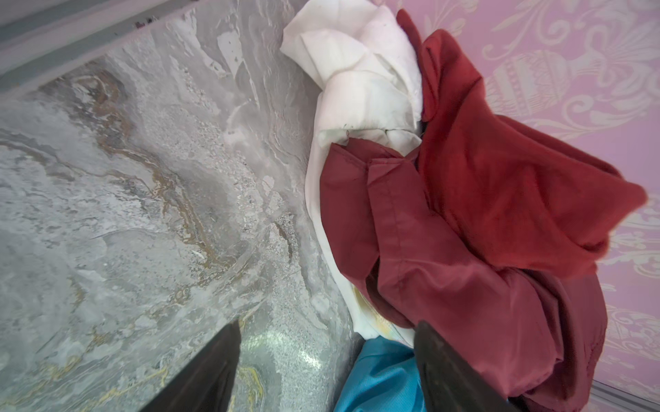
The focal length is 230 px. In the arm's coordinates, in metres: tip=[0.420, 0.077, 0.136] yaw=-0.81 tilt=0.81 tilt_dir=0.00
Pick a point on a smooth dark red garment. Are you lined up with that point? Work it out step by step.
Smooth dark red garment: at (532, 202)
Going straight down, the gripper lands at: (239, 279)
Offset right in the picture ≈ 0.146 m
Offset up in the picture ≈ 0.055 m
Picture right, in the arm's axes = (cos(yaw), sin(yaw)) = (cos(-0.81), sin(-0.81)) = (0.689, -0.724)
Picture up, in the arm's axes = (-sin(yaw), cos(yaw)) = (0.724, 0.689)
Move = offset right × picture right + offset up × picture up = 0.146 × (0.689, -0.724) + 0.055 × (0.724, 0.689) = (0.140, -0.068) m
Goal = tip + move = (0.420, 0.077) + (0.140, -0.068) = (0.560, 0.009) m
Distance to move = √(0.140² + (-0.068)²) = 0.156 m
Lined up (within 0.02 m)? 0.156 ≥ 0.02, so no
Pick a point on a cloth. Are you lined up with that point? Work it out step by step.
Cloth: at (381, 387)
Going straight down, the gripper lands at: (239, 279)
Offset right in the picture ≈ 0.124 m
Offset up in the picture ≈ -0.104 m
Picture right, in the arm's axes = (cos(yaw), sin(yaw)) = (cos(-0.81), sin(-0.81)) = (0.689, -0.724)
Picture up, in the arm's axes = (-sin(yaw), cos(yaw)) = (0.724, 0.689)
Move = offset right × picture right + offset up × picture up = 0.124 × (0.689, -0.724) + (-0.104) × (0.724, 0.689) = (0.010, -0.161) m
Goal = tip + move = (0.420, 0.077) + (0.010, -0.161) = (0.430, -0.084) m
Distance to move = √(0.010² + (-0.161)²) = 0.161 m
Lined up (within 0.02 m)? 0.161 ≥ 0.02, so no
